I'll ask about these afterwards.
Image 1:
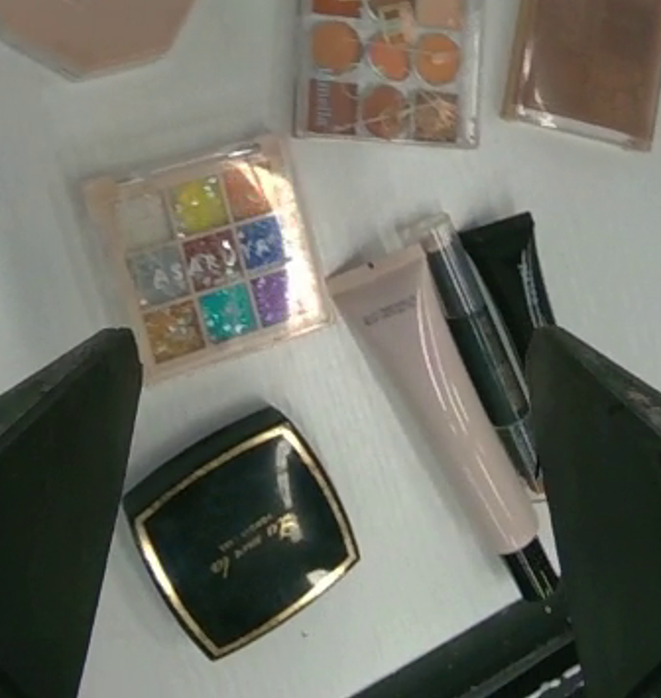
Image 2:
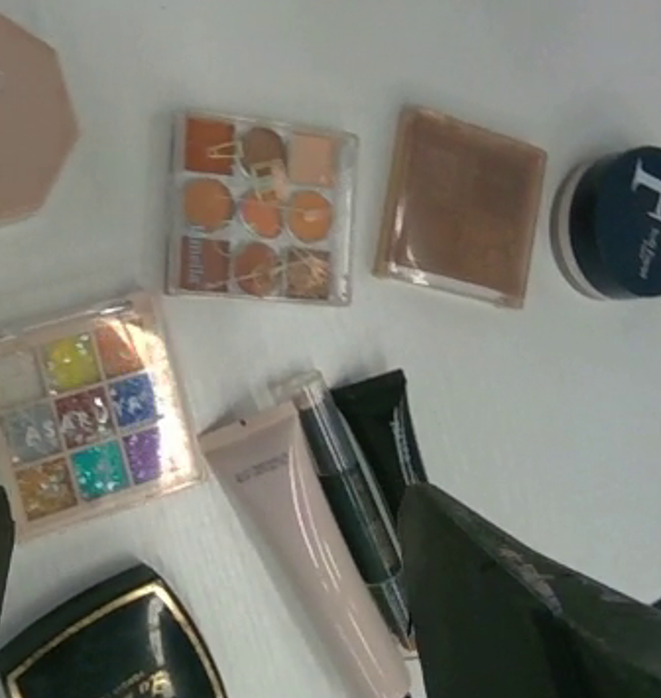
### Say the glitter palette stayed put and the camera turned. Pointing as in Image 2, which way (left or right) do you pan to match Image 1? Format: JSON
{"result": "left"}

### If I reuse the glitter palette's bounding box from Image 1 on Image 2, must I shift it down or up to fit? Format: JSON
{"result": "down"}

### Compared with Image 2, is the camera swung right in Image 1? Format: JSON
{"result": "no"}

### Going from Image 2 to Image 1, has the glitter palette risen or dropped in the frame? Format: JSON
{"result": "risen"}

